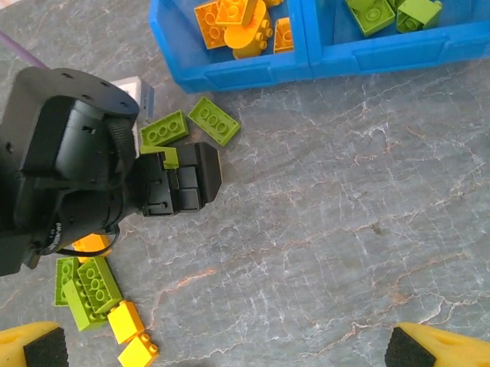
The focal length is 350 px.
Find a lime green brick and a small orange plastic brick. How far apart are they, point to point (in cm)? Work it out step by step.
Lime green brick: pixel (99, 283), depth ~ 42.4 cm
Small orange plastic brick: pixel (204, 22), depth ~ 40.4 cm
Difference across the image ~ 34.0 cm
Depth difference = 42.4 - 40.4 = 2.0 cm
Total distance = sqrt(difference across the image**2 + depth difference**2) = sqrt(34.0**2 + 2.0**2) = 34.1 cm
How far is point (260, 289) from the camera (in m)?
0.362
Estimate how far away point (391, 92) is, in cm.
34.3
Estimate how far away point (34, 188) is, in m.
0.205
